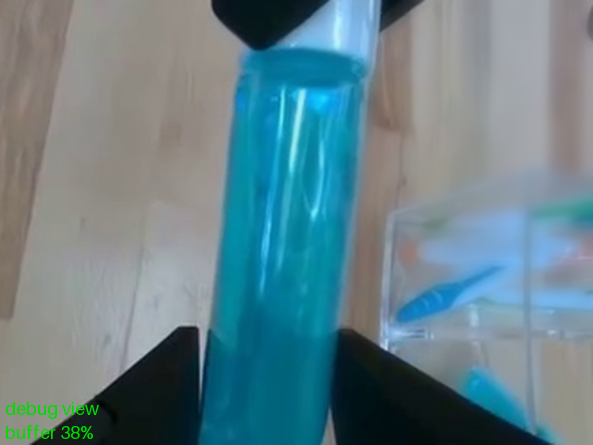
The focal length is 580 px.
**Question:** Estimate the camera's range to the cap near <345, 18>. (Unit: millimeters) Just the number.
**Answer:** 90

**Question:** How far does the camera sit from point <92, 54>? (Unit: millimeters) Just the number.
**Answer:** 224

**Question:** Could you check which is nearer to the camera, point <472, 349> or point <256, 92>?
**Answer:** point <256, 92>

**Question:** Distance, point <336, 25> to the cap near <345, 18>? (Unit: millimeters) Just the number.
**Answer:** 2

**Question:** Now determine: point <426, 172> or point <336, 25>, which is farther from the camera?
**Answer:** point <426, 172>

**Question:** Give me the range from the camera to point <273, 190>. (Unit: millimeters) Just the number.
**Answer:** 90

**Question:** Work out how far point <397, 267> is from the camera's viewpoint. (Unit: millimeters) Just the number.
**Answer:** 277

